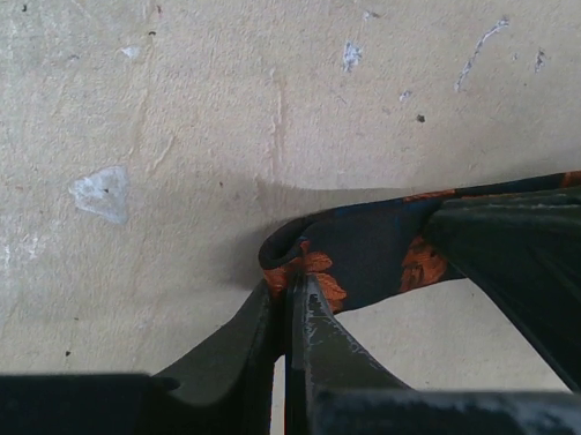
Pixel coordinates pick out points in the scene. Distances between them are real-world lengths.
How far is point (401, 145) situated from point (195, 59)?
0.072 meters

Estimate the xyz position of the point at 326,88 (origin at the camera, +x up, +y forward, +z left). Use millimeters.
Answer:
(40, 153, -11)

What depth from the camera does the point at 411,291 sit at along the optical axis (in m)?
0.187

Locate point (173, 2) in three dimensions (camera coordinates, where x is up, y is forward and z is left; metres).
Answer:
(0.059, 0.135, 0.032)

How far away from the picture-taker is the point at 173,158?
15.0cm

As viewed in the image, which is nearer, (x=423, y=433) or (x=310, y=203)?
(x=423, y=433)

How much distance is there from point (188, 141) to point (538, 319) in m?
0.119

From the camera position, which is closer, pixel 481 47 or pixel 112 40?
pixel 112 40

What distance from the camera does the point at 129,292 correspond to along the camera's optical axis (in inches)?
6.34

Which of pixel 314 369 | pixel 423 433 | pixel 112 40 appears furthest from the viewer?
pixel 112 40

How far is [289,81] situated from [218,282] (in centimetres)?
6.9

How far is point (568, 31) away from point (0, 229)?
194mm

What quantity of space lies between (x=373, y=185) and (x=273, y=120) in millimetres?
42

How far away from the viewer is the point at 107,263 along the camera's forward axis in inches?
6.14

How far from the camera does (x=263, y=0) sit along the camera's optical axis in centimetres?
14.1

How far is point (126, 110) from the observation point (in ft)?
0.466

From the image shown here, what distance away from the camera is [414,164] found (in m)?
0.170

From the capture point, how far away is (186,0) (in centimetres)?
13.6

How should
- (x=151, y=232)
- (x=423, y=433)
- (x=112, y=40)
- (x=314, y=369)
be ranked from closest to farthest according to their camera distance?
1. (x=423, y=433)
2. (x=314, y=369)
3. (x=112, y=40)
4. (x=151, y=232)

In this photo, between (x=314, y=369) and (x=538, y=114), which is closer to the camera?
(x=314, y=369)

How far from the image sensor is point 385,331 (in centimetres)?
19.1

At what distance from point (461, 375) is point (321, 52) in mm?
146

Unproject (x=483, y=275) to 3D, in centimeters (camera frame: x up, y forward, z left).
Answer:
(-1.9, 15.7, -6.2)
